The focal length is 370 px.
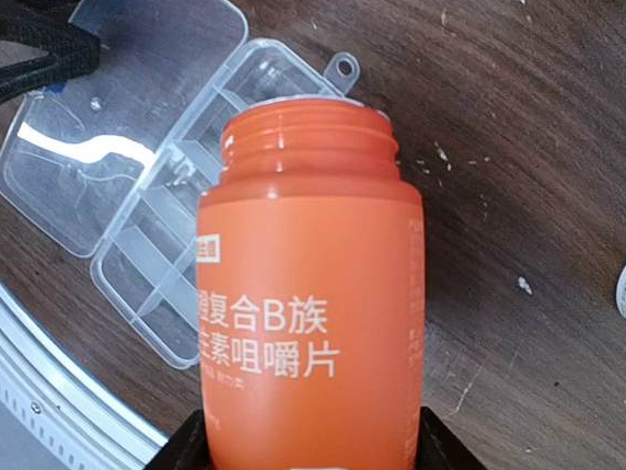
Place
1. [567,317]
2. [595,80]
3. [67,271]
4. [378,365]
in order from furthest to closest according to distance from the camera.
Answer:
1. [67,271]
2. [567,317]
3. [595,80]
4. [378,365]

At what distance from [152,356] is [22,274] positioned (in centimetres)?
10.8

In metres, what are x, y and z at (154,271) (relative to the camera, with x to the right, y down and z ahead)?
(-0.072, 0.017, 0.159)

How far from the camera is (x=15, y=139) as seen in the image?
6.45 inches

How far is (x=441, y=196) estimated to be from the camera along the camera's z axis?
5.15 inches

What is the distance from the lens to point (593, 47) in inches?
4.15

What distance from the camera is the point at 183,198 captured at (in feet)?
0.49

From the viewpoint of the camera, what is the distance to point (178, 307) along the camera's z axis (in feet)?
0.53

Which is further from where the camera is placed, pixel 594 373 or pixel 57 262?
pixel 57 262

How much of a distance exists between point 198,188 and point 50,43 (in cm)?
8.3

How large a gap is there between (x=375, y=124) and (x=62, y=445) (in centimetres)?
31.3

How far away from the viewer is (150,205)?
0.501 feet

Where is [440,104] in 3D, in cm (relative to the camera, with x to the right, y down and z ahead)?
(4.6, -4.7, 12.4)

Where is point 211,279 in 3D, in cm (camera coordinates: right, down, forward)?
(-1.9, 0.8, 6.8)

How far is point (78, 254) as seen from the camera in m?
0.17

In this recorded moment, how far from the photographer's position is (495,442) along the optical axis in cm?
14.8

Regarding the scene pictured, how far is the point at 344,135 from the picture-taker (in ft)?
0.23

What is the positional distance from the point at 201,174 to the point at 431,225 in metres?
0.09

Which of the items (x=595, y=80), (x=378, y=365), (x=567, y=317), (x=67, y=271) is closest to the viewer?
(x=378, y=365)

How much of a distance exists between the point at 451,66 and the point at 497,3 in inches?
1.35

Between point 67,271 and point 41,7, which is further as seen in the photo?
point 67,271
